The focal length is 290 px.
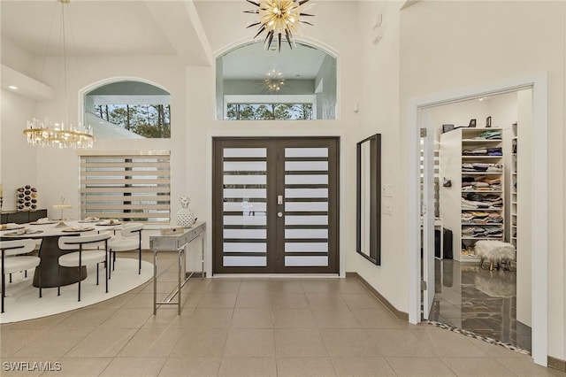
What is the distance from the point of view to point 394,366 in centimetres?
245

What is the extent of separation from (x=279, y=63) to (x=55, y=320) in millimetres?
4797

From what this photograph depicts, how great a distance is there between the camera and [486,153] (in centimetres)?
596

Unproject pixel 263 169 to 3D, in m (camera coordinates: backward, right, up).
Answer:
(-5.03, -0.33, 0.33)

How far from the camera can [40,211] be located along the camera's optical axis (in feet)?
20.5

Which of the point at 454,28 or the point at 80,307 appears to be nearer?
the point at 454,28

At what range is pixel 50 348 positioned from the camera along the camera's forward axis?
2711mm

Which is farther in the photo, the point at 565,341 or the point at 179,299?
the point at 179,299

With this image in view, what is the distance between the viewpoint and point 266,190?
5.04 m

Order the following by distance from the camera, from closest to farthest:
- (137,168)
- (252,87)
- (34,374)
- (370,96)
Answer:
1. (34,374)
2. (370,96)
3. (252,87)
4. (137,168)

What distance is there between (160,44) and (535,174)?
256 inches

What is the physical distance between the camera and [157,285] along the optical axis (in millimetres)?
4531

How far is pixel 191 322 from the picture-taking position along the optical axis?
325cm

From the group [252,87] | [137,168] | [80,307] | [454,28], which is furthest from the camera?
[137,168]

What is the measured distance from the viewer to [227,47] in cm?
496

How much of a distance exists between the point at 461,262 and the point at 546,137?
4.12 meters

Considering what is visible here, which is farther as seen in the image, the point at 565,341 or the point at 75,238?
the point at 75,238

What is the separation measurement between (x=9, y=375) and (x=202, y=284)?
2.43m

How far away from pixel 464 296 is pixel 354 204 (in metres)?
1.99

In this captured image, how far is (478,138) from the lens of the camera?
5.99m

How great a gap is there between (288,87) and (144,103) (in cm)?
360

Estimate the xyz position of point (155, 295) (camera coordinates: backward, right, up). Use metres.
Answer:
(-3.47, -1.51, -1.26)

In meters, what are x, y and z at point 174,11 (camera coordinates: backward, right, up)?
(-3.33, -1.23, 2.02)
